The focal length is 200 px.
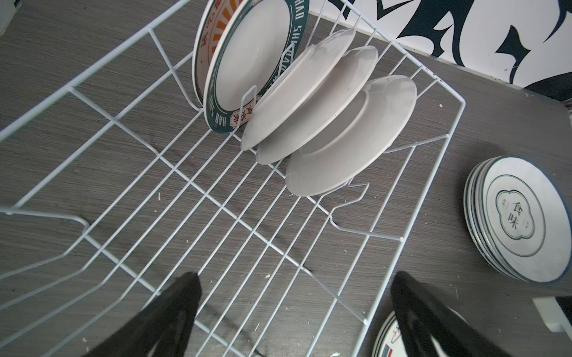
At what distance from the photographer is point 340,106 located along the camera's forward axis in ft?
0.556

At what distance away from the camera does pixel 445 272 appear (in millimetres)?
334

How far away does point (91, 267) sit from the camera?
0.234 meters

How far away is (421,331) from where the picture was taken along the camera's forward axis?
63 mm

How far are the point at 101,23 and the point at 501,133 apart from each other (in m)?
0.775

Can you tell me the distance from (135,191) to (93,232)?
0.200 feet

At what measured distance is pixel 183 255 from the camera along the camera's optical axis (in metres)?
0.256

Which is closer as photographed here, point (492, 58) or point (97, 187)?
point (97, 187)

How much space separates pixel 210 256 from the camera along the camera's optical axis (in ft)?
0.854

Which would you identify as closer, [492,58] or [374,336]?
[374,336]

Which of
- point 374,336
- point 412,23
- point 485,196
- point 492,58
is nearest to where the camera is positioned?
point 374,336

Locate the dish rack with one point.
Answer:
(463, 102)

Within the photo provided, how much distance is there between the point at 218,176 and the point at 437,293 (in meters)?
0.386

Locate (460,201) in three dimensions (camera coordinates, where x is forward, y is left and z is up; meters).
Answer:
(0.373, -0.316, -0.052)

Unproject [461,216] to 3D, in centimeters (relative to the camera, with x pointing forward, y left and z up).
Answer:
(36.7, -31.2, -7.6)

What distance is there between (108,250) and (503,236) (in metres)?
0.594

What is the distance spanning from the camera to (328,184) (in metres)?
0.188

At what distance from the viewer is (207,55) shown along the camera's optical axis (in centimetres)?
17.9
